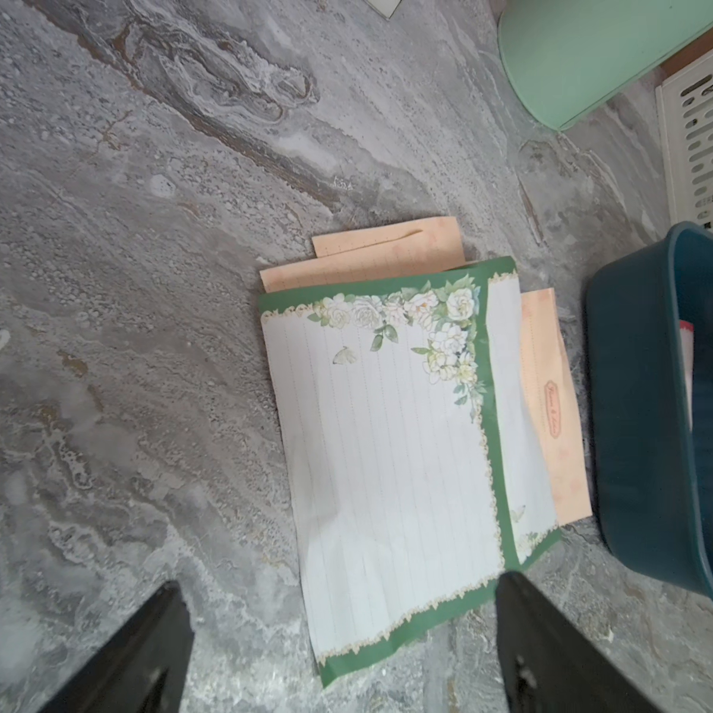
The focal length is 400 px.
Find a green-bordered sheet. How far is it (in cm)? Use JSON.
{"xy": [414, 456], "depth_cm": 20.3}
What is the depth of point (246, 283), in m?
0.192
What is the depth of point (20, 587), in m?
0.139
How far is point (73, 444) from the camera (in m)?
0.151
